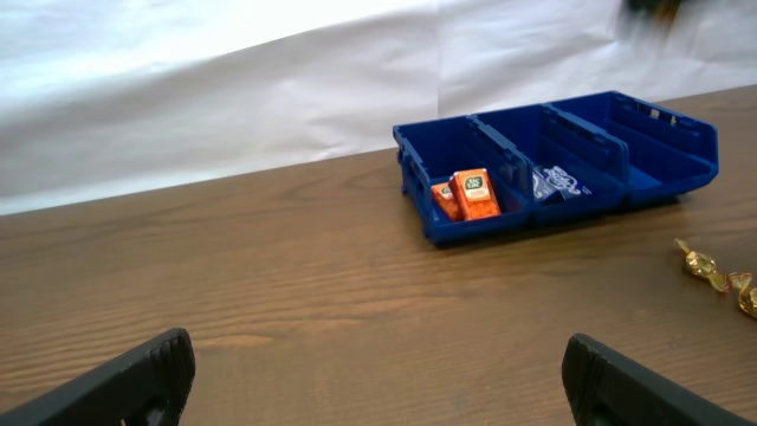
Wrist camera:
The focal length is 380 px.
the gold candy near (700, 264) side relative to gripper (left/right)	right
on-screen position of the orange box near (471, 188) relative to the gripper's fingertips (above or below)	above
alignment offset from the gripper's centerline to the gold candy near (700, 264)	27 centimetres to the right / 11 centimetres down
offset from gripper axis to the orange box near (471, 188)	8 centimetres to the right / 8 centimetres down
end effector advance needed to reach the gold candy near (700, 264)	22 centimetres
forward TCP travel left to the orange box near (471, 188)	30 centimetres
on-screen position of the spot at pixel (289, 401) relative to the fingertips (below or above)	below
